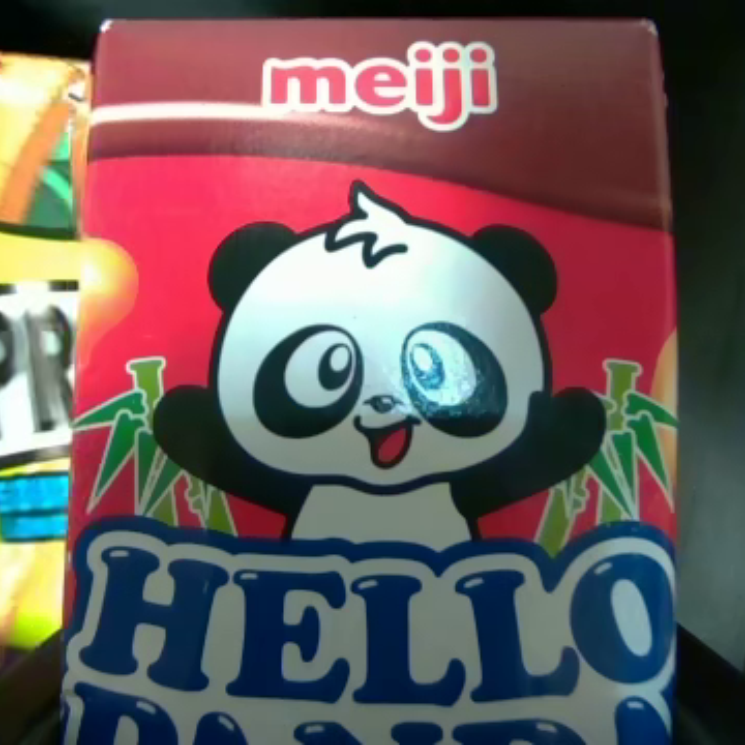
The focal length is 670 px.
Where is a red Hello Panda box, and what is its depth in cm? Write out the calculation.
Location: (377, 421)
Endpoints: (77, 382), (675, 382)
Size in the image = 675 - 77 = 598 px
Real size ≈ 5.7 cm
Distance from the camera = focal length · real size / size in the image = 670 · 5.7 / 598 = 6.4 cm
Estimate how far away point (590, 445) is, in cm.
6.3
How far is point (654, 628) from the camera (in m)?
0.06
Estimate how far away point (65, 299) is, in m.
0.14
